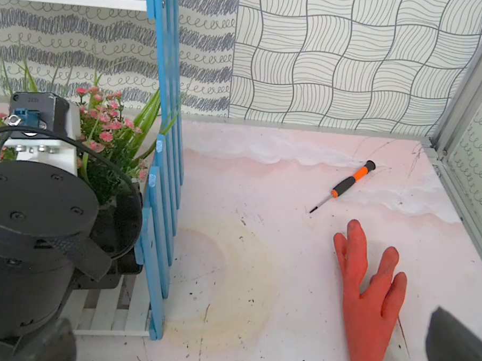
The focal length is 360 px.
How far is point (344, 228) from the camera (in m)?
0.478
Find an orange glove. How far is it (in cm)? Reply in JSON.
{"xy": [370, 309], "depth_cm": 37.0}
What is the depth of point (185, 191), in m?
0.494
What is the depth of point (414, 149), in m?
0.617
